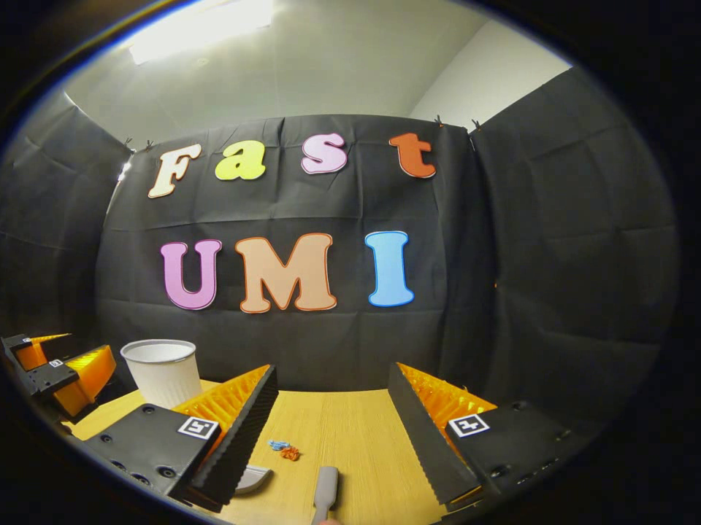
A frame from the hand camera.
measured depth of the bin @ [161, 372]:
32.9 cm
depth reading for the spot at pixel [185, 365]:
38.9 cm
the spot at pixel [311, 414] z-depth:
52.4 cm
